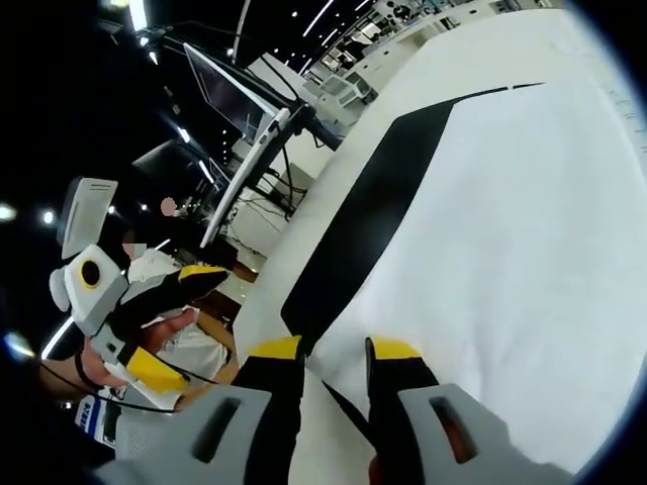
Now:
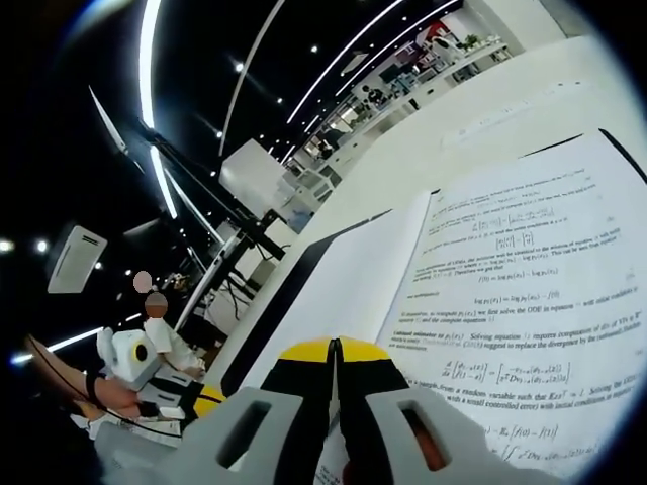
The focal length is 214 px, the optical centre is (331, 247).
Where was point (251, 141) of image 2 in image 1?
[265, 55]
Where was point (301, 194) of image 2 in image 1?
[325, 102]
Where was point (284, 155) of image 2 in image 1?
[301, 67]
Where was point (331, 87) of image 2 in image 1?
[350, 2]
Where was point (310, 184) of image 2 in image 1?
[335, 91]
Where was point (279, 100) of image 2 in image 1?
[294, 14]
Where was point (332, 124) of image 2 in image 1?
[352, 37]
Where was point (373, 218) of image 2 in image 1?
[514, 87]
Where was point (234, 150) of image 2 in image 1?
[248, 64]
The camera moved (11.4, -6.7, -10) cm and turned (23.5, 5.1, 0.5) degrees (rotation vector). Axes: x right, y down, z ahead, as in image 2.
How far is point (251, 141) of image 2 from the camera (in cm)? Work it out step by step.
Match in image 1: (265, 55)
Lens distortion: too large to triangulate
Depth ≈ 443.9 cm
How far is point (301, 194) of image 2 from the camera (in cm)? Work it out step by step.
Match in image 1: (325, 102)
Lens distortion: too large to triangulate
Depth ≈ 357.4 cm
